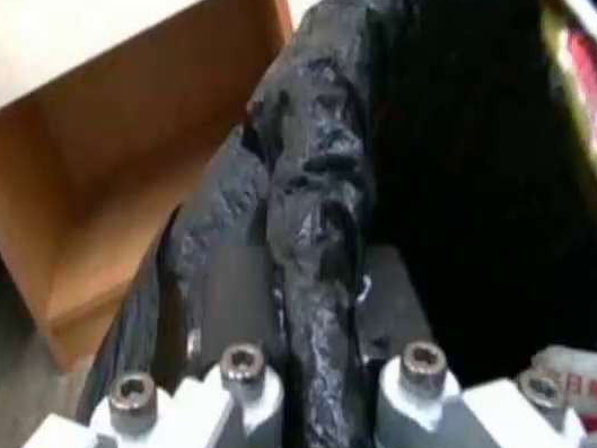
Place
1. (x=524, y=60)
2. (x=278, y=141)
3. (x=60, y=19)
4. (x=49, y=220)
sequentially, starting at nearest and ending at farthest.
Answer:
(x=278, y=141), (x=524, y=60), (x=60, y=19), (x=49, y=220)

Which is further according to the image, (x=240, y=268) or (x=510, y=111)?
(x=510, y=111)

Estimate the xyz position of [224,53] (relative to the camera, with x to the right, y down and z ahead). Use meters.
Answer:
(-0.128, -0.216, 0.925)

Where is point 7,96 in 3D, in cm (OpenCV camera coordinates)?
(-31.3, -10.3, 56.4)

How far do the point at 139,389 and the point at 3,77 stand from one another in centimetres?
56.8

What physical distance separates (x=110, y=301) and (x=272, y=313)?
2.092 ft

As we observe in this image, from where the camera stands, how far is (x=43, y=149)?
32.55 inches

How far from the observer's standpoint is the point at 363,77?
0.439ft

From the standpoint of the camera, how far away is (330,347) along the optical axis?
0.096 meters

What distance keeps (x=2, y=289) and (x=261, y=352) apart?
0.953 meters

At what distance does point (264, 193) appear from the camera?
0.429ft

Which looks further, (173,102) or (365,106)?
(173,102)

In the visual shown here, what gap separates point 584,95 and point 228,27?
2.678 ft

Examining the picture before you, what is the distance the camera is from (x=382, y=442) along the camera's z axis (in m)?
0.092

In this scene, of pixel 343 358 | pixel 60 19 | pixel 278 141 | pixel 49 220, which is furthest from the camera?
pixel 49 220

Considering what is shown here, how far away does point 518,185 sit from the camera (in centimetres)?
21.1

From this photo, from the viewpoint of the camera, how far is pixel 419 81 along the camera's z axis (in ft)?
0.574

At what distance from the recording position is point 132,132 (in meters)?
0.932

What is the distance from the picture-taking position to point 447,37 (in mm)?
171

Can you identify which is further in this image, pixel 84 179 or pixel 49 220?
pixel 84 179

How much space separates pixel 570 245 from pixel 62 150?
0.860 m

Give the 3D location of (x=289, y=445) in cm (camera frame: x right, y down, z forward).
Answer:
(-0.2, 2.8, 9.4)

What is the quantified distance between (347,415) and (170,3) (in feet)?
1.770
